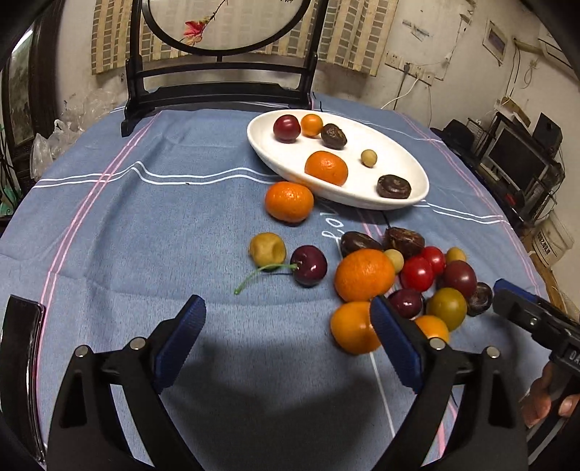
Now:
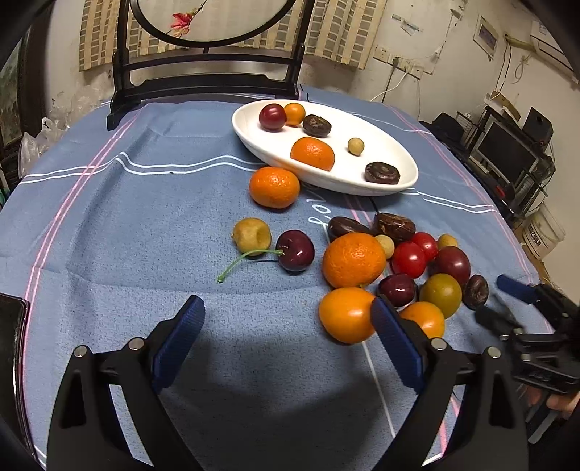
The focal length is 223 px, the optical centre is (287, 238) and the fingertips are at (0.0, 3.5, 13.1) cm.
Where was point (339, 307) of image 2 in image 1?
[349, 319]
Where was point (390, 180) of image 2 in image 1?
[401, 194]
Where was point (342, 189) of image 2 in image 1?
[355, 203]
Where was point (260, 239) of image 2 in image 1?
[276, 253]
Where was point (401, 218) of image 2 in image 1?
[411, 233]
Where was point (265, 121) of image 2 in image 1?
[279, 133]
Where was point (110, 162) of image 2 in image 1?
[126, 171]
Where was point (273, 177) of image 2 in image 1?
[288, 192]
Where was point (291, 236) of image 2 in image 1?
[305, 251]
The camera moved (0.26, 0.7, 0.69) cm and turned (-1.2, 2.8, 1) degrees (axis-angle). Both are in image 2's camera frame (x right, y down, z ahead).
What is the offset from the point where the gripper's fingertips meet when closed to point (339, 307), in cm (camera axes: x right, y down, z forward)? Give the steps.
In image 1: (349, 319)
Lens distortion: small
With the camera's turn undone = (349, 319) rotated by (1.2, -2.8, -1) degrees = (338, 312)
Shift in y = 312 - 307 = 5 px, too small to triangulate
Estimated depth ≈ 11.9 cm
Right of the camera ≈ 2.9 cm
Down from the camera ≈ 3.9 cm
Offset = (right, down, depth) - fingertips = (2.9, 3.9, 11.9) - (0.0, 3.5, 13.1) = (2.9, 0.4, -1.2) cm
Would closing now pinch that exact spot? maybe
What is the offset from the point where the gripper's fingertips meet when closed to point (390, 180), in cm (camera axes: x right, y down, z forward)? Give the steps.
In image 1: (401, 194)
Lens distortion: too large to triangulate
Estimated depth ≈ 22.7 cm
Right of the camera ≈ 11.7 cm
Down from the camera ≈ -6.5 cm
Offset = (right, down, depth) - fingertips = (11.7, -6.5, 22.7) - (0.0, 3.5, 13.1) = (11.7, -10.0, 9.6) cm
Would closing now pinch that exact spot? no
